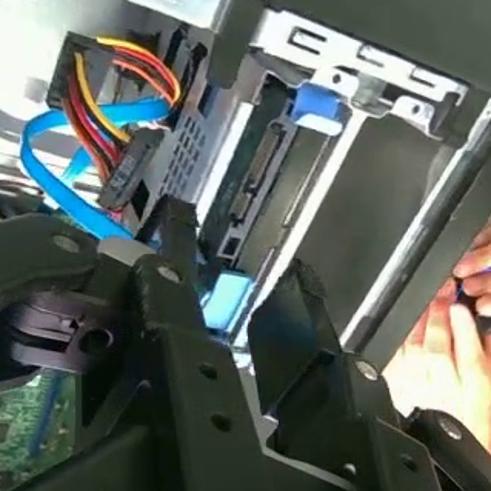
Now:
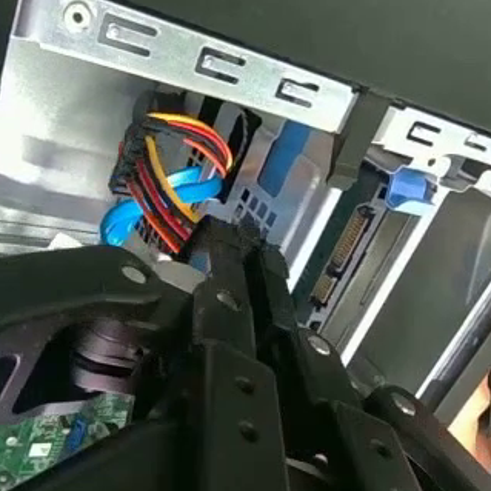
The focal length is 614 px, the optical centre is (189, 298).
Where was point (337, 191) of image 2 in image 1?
[248, 106]
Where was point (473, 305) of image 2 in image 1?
[400, 238]
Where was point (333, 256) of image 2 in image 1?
[249, 173]
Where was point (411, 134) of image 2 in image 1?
[293, 40]
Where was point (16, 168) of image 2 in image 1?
[8, 104]
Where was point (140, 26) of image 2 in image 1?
out of view
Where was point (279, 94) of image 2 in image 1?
out of view
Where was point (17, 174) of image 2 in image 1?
[10, 110]
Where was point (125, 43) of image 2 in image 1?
out of view
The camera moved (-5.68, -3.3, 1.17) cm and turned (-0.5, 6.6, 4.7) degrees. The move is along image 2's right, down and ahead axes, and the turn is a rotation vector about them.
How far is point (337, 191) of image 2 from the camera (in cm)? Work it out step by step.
Same point in image 1: (248, 106)
Lens distortion: small
Without the rotation = (248, 106) rotated by (0.5, -6.6, -4.7) degrees = (161, 99)
Shift in x = 161 - 337 = -176 px
Pixels from centre = 161 - 189 = -28 px
Depth = (focal length * move right - pixels from centre * move ahead) / shift = (614 * (-5.68) - (-28) * 1.17) / (-176) = (-3487.52 - (-32.76)) / (-176) = -3454.76 / (-176) = 19.6 cm
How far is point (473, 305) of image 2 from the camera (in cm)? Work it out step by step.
Same point in image 1: (400, 238)
Lens distortion: small
Without the rotation = (400, 238) rotated by (0.5, -6.6, -4.7) degrees = (318, 221)
Shift in x = 318 - 473 = -155 px
Pixels from centre = 318 - 189 = 129 px
Depth = (focal length * move right - pixels from centre * move ahead) / shift = (614 * (-5.68) - 129 * 1.17) / (-155) = (-3487.52 - 150.93) / (-155) = -3638.45 / (-155) = 23.5 cm
